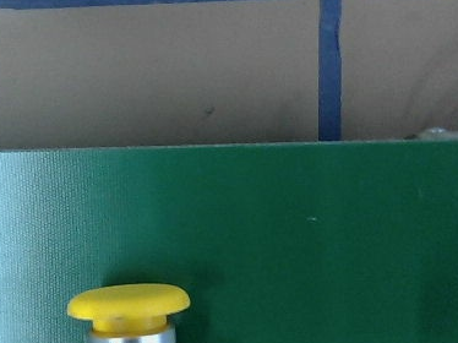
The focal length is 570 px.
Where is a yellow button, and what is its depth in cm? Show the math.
Pixel: (124, 310)
Edges: (69, 313), (187, 306)
Span in the image = √((187 − 69)² + (313 − 306)²) = 118 px
Real span ≈ 4.0 cm
Depth = focal length × real span / span in the image = 570 × 4.0 / 118 = 19.3 cm
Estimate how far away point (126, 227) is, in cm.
20.2
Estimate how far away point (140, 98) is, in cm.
27.1
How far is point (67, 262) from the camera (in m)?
0.204
